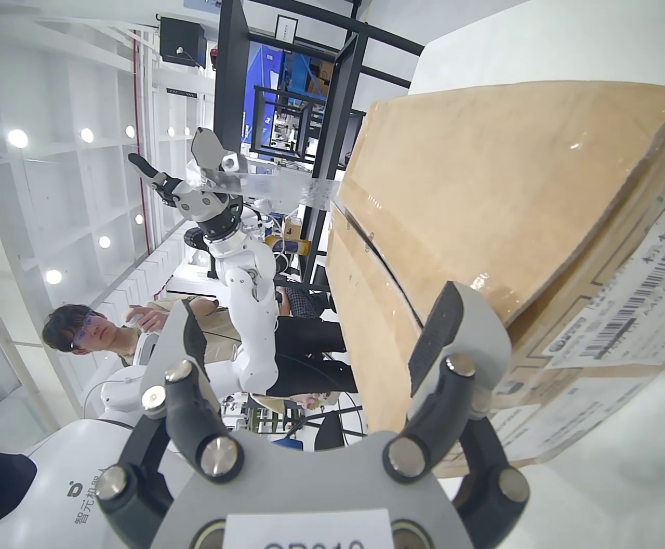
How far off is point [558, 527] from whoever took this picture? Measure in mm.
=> about 185 millimetres
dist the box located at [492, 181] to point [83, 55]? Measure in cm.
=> about 547.1 centimetres
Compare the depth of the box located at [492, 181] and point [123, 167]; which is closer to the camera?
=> the box located at [492, 181]
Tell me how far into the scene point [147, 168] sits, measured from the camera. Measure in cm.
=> about 34.9 centimetres
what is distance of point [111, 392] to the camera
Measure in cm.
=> about 48.3 centimetres
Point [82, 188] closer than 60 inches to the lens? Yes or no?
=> no
